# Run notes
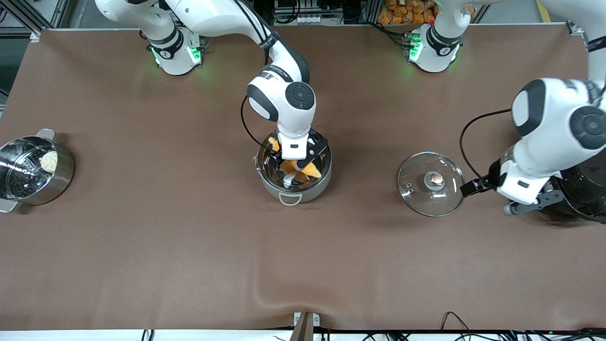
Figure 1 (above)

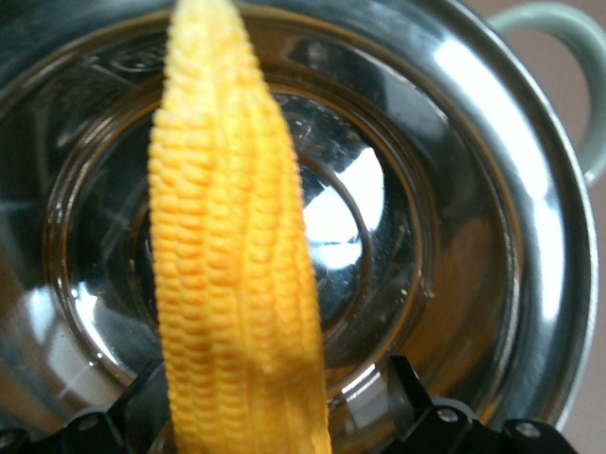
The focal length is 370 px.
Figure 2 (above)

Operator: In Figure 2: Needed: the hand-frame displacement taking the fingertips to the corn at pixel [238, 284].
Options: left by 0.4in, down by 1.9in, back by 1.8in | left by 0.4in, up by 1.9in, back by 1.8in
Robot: left by 0.4in, up by 1.9in, back by 1.8in
